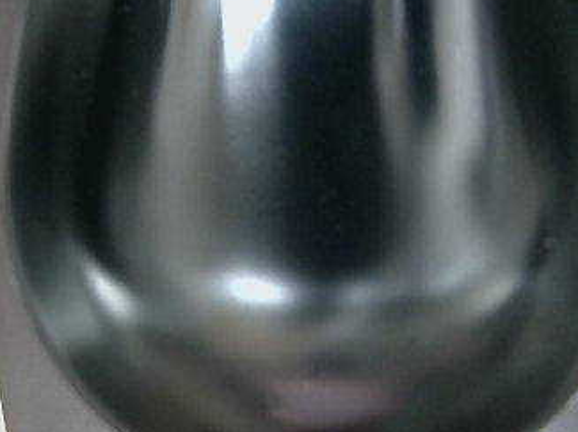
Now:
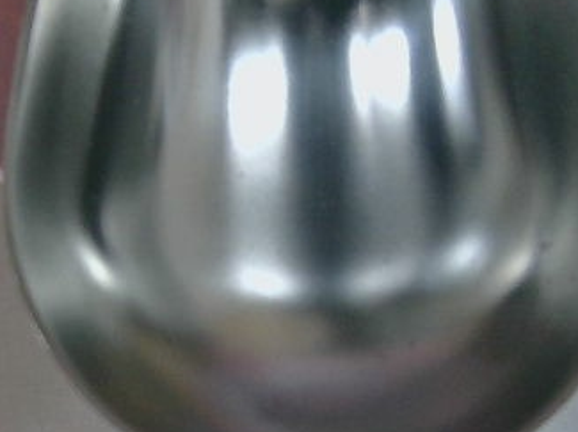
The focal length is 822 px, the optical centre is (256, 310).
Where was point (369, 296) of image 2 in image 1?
moved
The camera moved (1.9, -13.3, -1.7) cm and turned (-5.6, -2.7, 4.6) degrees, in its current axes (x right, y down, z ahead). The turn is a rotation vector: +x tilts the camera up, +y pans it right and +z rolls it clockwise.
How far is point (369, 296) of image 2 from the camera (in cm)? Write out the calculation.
In image 1: it moved, so can't triangulate
Depth: about 8.9 cm
